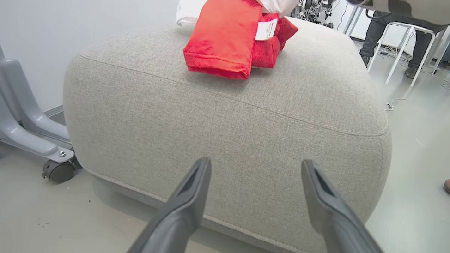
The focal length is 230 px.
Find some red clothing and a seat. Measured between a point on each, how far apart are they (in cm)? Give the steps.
Red clothing: pixel (224, 36), depth ≈ 29.8 cm
Seat: pixel (230, 129), depth ≈ 30.1 cm
Difference in the image plane ≈ 12.3 cm
Depth difference = 30.1 - 29.8 = 0.3 cm
Straight-line distance = sqrt(difference in the image plane^2 + depth difference^2) = sqrt(12.3^2 + 0.3^2) = 12.3 cm
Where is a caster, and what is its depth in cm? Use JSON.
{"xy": [59, 171], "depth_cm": 52.9}
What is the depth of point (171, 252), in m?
0.068
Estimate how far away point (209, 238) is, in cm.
49.6
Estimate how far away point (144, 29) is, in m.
0.418
